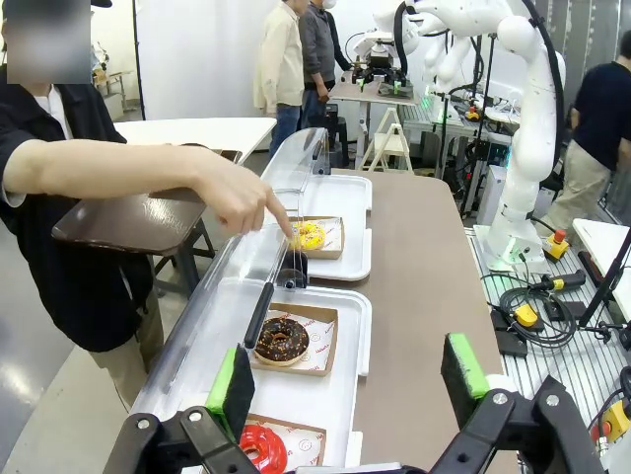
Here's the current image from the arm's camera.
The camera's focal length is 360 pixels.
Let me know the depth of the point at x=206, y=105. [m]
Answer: That's 2.766 m.
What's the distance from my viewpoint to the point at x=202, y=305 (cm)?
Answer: That's 62.5 cm.
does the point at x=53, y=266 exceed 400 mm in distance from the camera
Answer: Yes
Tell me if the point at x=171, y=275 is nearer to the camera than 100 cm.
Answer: No
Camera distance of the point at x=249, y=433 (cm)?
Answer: 42.5 cm from the camera.
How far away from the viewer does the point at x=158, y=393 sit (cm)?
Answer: Its depth is about 46.9 cm.
